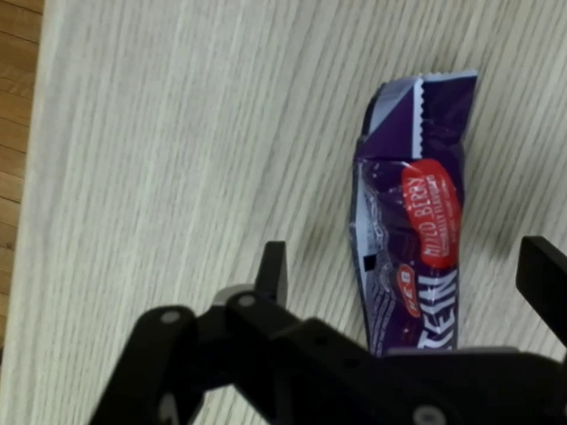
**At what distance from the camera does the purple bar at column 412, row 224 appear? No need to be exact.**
~5 in

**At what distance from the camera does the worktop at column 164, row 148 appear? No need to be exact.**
~7 in

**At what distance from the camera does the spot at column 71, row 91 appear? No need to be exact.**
~7 in

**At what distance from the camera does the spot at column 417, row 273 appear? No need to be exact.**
~5 in

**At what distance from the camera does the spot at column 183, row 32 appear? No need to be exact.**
~7 in

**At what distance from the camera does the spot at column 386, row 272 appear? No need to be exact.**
~6 in

